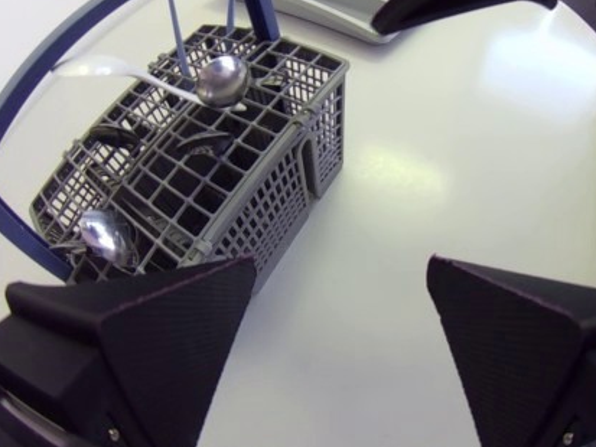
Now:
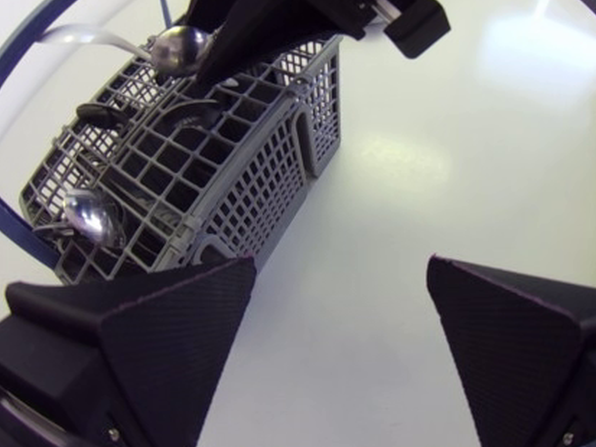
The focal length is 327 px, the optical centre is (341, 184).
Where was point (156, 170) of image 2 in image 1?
[168, 193]
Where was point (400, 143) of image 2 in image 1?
[401, 164]
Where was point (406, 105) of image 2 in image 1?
[407, 126]
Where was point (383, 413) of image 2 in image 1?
[377, 423]
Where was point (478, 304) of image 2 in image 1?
on the gripper
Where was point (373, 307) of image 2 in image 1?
[370, 323]
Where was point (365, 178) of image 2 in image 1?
[366, 198]
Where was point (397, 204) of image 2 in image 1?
[396, 224]
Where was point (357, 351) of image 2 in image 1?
[354, 364]
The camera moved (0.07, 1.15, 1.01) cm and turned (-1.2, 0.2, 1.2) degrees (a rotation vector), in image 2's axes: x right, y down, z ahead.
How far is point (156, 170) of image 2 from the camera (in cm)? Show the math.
Same point in image 1: (168, 193)
Lens distortion: too large to triangulate
Depth by eye: about 15.1 cm
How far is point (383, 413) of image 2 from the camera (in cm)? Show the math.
Same point in image 1: (377, 423)
Lens distortion: too large to triangulate
Depth by eye: about 18.9 cm
